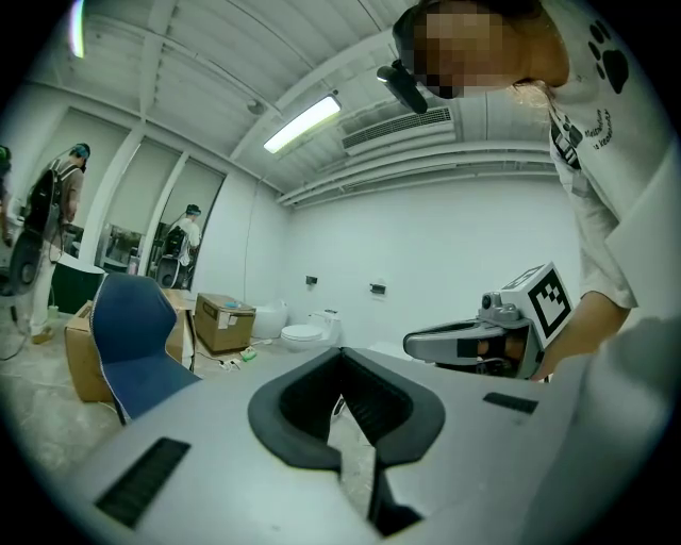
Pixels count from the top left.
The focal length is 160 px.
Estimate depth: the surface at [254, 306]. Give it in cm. The camera is 287.3 centimetres from the surface at [254, 306].
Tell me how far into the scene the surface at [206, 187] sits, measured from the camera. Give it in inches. Roughly 83.1 inches.
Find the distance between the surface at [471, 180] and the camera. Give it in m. Depth: 1.503 metres.
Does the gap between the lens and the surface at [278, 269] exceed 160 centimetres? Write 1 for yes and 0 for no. 1
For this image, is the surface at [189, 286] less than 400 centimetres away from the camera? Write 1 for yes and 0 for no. 1
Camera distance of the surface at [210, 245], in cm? Estimated at 223.0 centimetres.
